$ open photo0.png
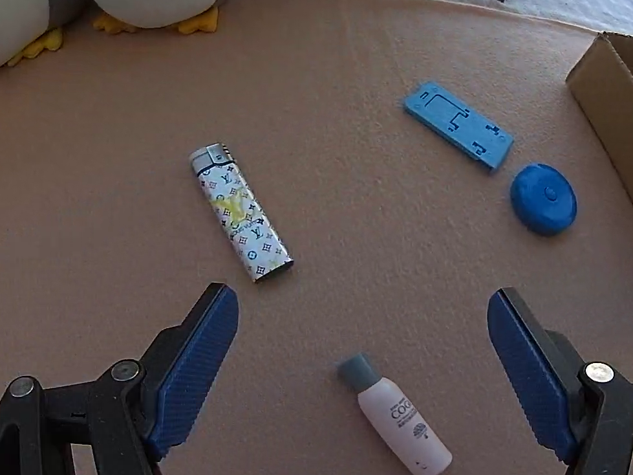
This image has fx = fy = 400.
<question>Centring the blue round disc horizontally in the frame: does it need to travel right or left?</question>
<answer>Left</answer>
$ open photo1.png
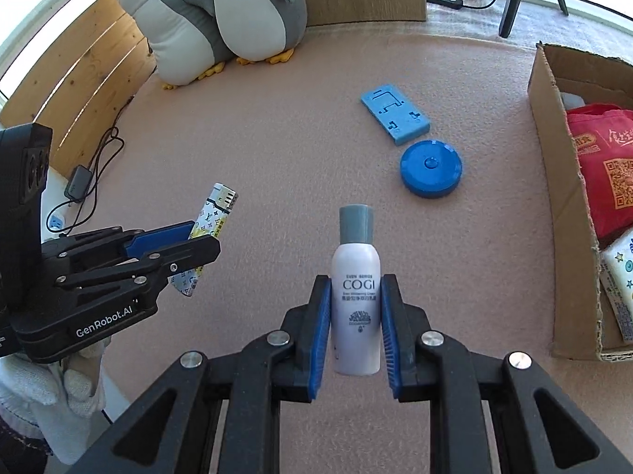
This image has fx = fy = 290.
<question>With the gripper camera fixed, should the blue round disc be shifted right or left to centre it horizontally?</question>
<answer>Left</answer>
